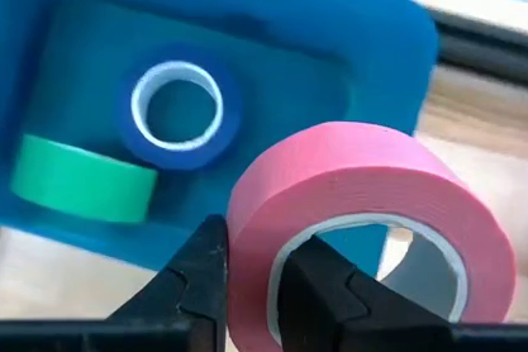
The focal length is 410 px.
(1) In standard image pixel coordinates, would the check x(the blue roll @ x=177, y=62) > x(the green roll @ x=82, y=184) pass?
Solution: Yes
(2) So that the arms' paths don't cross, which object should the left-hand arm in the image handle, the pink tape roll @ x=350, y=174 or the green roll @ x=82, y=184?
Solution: The green roll
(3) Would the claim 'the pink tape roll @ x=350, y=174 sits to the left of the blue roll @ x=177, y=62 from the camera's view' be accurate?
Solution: No
